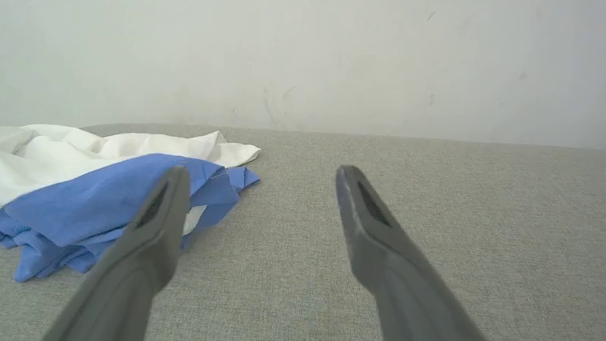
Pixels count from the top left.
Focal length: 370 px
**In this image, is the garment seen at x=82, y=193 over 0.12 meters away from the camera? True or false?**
true

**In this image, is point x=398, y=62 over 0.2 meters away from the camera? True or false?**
true

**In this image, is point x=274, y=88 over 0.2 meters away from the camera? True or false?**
true

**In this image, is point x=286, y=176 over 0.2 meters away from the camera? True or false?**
true

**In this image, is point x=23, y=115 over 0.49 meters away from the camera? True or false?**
true

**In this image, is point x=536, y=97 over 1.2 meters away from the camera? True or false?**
false

